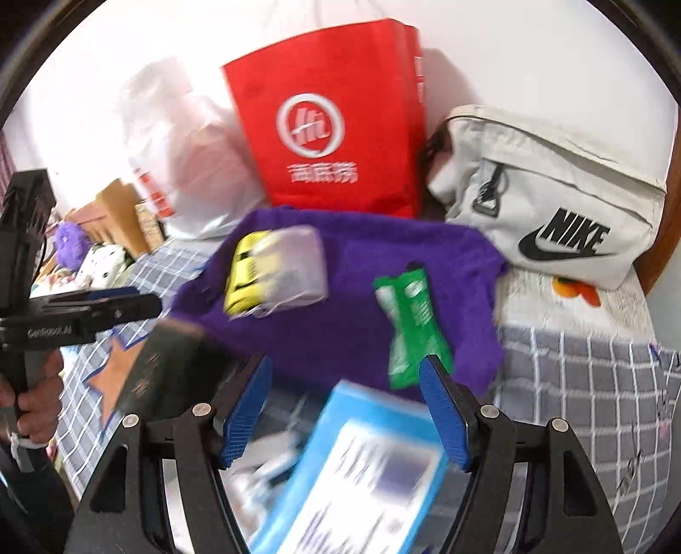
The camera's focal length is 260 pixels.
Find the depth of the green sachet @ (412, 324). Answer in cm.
24.0 cm.
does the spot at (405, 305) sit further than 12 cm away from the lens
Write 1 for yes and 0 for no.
1
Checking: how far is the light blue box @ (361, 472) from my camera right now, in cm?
12.6 cm.
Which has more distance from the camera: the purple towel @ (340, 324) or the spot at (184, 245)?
The spot at (184, 245).
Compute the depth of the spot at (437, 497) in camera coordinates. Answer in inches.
5.8 in.
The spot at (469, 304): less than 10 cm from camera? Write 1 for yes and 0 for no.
0
